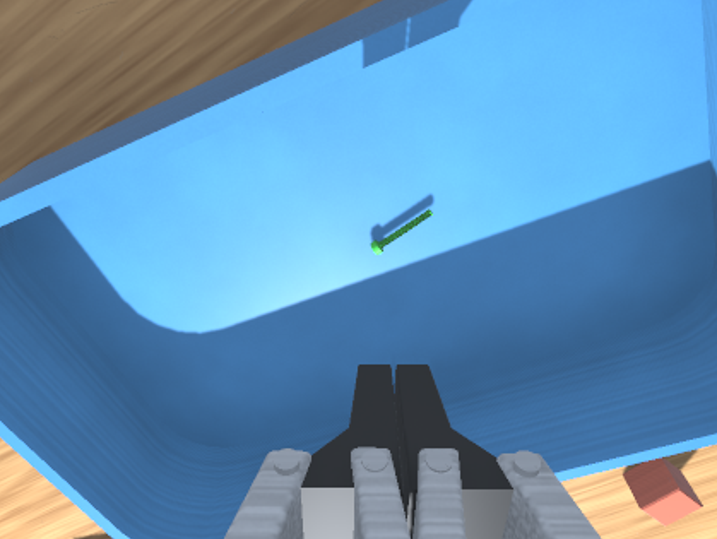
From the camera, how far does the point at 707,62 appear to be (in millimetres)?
175

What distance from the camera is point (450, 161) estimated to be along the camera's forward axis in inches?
7.58

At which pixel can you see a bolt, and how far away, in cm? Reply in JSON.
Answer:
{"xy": [397, 233], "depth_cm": 20.3}

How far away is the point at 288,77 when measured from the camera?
12.0 centimetres

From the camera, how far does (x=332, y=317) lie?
228 millimetres

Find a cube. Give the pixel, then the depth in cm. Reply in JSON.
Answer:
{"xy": [661, 490], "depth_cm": 26.9}

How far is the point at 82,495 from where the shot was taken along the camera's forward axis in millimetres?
200

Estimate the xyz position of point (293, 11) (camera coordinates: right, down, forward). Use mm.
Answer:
(-21, -83, 168)

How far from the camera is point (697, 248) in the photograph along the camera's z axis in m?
0.21

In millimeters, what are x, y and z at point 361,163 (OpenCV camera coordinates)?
(1, -39, 192)

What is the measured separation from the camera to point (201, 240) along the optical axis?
208 mm

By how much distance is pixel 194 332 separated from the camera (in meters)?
0.23

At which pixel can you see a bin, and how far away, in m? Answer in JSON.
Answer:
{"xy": [546, 260], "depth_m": 0.215}
